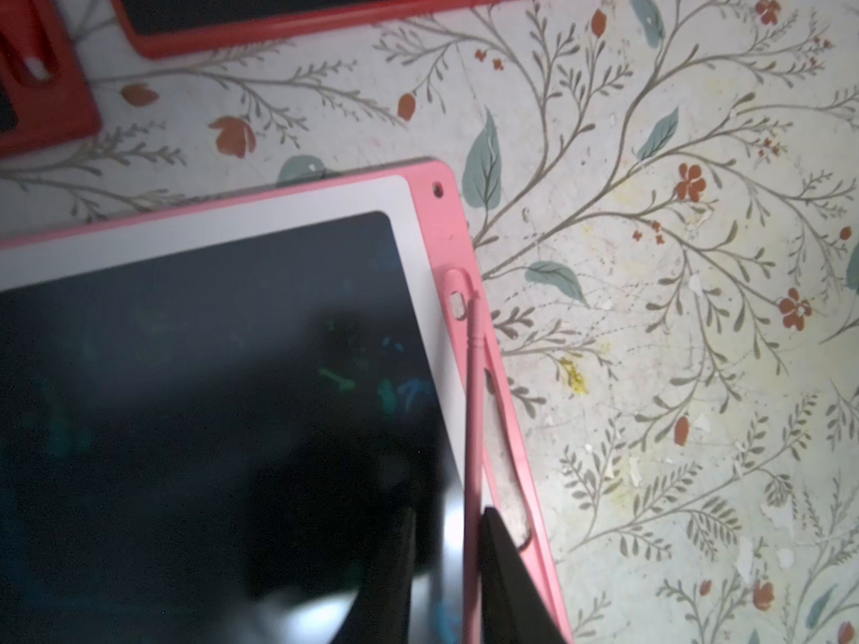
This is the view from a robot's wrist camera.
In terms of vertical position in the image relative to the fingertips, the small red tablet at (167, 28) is further up.
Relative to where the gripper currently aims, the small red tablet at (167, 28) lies 7.3 centimeters left and 11.0 centimeters up.
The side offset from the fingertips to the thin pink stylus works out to 0.9 centimeters right.
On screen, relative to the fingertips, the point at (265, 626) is lower.
